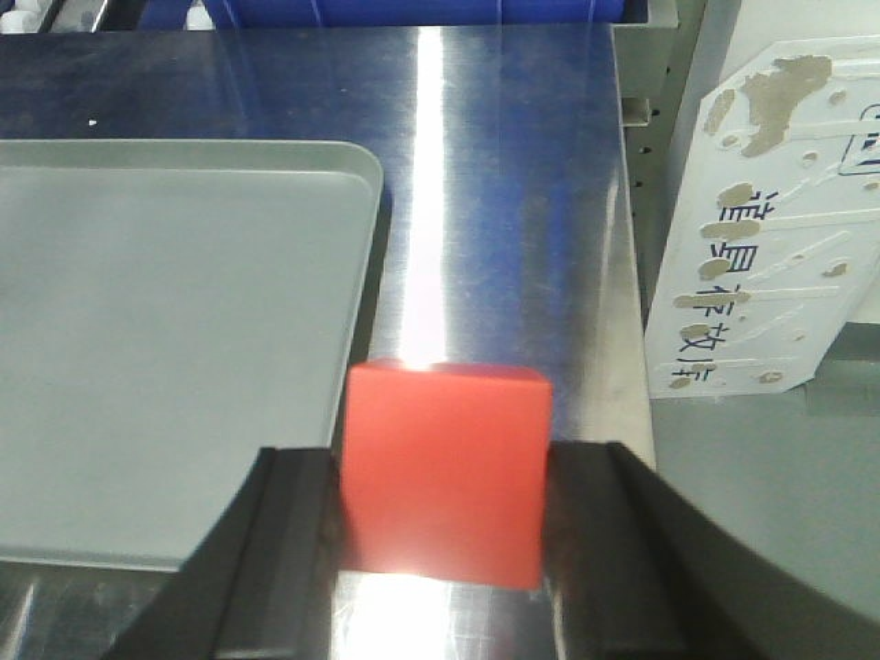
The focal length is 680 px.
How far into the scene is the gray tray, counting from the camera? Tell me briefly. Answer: The distance from the camera to the gray tray is 35.2 cm.
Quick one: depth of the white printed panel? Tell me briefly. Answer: The white printed panel appears at a camera distance of 87.3 cm.
